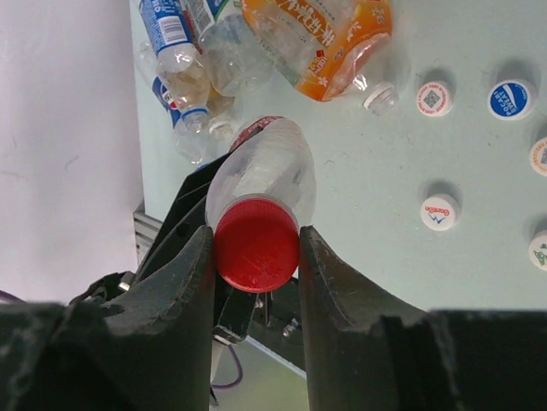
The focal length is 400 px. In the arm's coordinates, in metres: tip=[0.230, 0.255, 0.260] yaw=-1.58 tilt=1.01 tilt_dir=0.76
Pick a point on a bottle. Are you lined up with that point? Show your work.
Bottle: pixel (264, 188)
Spot straight below the gripper: (502, 159)
Error right in the image ≈ -0.006 m
Error up in the image ≈ 0.016 m, ignoring height (the point only appears below the landing spot because of the viewpoint)
Image right, in the arm's axes = (cos(yaw), sin(yaw)) = (cos(-1.58), sin(-1.58)) = (-0.009, -1.000)
Image up, in the arm's axes = (-sin(yaw), cos(yaw)) = (1.000, -0.009)
Move = error right * image right + error up * image up = -0.006 * (-0.009, -1.000) + 0.016 * (1.000, -0.009) = (0.016, 0.006) m
Goal = tip + move = (0.230, 0.255) + (0.016, 0.006) = (0.246, 0.261) m
Distance to move = sqrt(0.016^2 + 0.006^2) = 0.017 m
Lined up (within 0.02 m)? 0.017 < 0.02, so yes
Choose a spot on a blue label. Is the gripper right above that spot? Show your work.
Blue label: pixel (165, 22)
Spot straight below the gripper: (502, 159)
Error right in the image ≈ -0.324 m
Error up in the image ≈ 0.131 m
Image right, in the arm's axes = (cos(yaw), sin(yaw)) = (cos(-1.58), sin(-1.58)) = (-0.009, -1.000)
Image up, in the arm's axes = (-sin(yaw), cos(yaw)) = (1.000, -0.009)
Move = error right * image right + error up * image up = -0.324 * (-0.009, -1.000) + 0.131 * (1.000, -0.009) = (0.134, 0.323) m
Goal = tip + move = (0.230, 0.255) + (0.134, 0.323) = (0.364, 0.578) m
Distance to move = sqrt(0.134^2 + 0.323^2) = 0.350 m
Lined up (within 0.02 m)? 0.350 >= 0.02, so no
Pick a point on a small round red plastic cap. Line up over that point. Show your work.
Small round red plastic cap: pixel (255, 238)
Spot straight below the gripper: (502, 159)
Error right in the image ≈ 0.011 m, ignoring height (the point only appears left of the landing spot because of the viewpoint)
Error up in the image ≈ 0.004 m
Image right, in the arm's axes = (cos(yaw), sin(yaw)) = (cos(-1.58), sin(-1.58)) = (-0.009, -1.000)
Image up, in the arm's axes = (-sin(yaw), cos(yaw)) = (1.000, -0.009)
Move = error right * image right + error up * image up = 0.011 * (-0.009, -1.000) + 0.004 * (1.000, -0.009) = (0.004, -0.011) m
Goal = tip + move = (0.230, 0.255) + (0.004, -0.011) = (0.234, 0.244) m
Distance to move = sqrt(0.004^2 + (-0.011)^2) = 0.012 m
Already lined up (within 0.02 m)? 0.012 < 0.02, so yes
